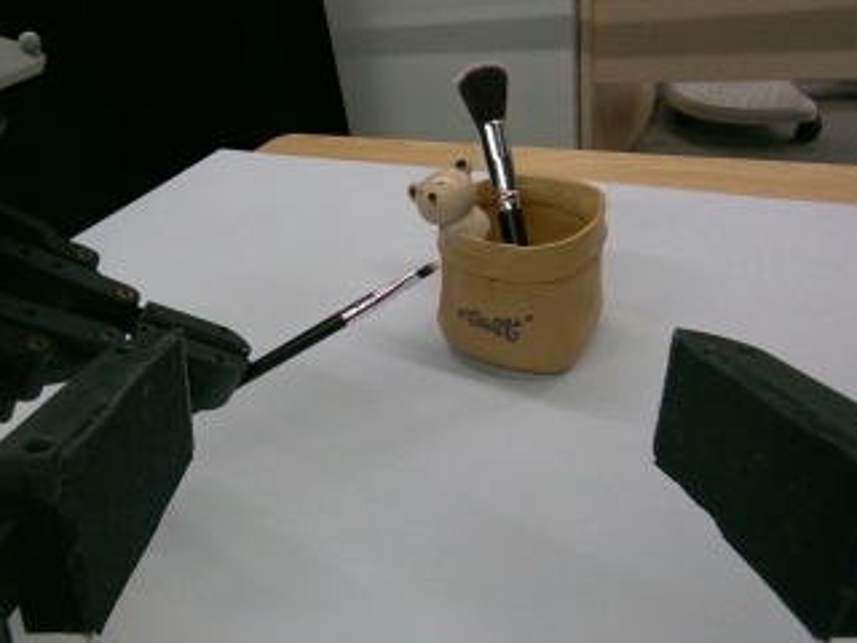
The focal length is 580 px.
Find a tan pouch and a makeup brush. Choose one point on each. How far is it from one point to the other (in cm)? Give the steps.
Tan pouch: pixel (520, 296), depth ≈ 26.2 cm
Makeup brush: pixel (483, 76), depth ≈ 28.7 cm
Offset across the image ≈ 11.0 cm
Depth offset = 28.7 − 26.2 = 2.5 cm
Straight-line distance = √(offset across the image² + depth offset²) = √(11.0² + 2.5²) = 11.3 cm
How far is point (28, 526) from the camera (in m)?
0.062
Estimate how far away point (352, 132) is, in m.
1.811
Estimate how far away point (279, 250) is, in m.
0.455
